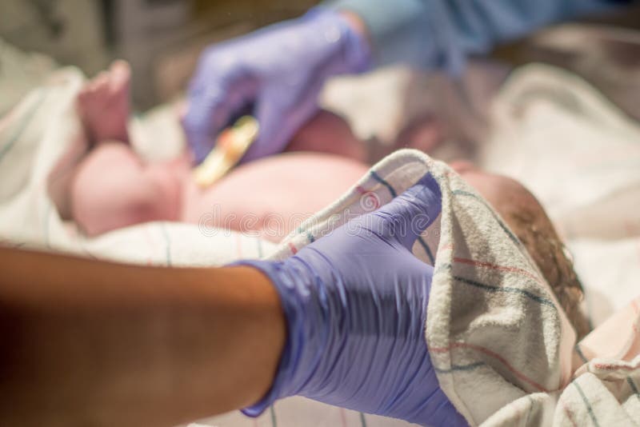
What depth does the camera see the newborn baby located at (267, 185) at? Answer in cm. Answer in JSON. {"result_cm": 56.6}
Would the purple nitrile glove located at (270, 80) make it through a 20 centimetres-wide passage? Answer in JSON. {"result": true}
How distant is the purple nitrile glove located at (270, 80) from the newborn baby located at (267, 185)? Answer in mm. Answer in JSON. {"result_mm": 132}
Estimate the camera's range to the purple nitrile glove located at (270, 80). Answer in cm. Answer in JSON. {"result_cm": 66.5}
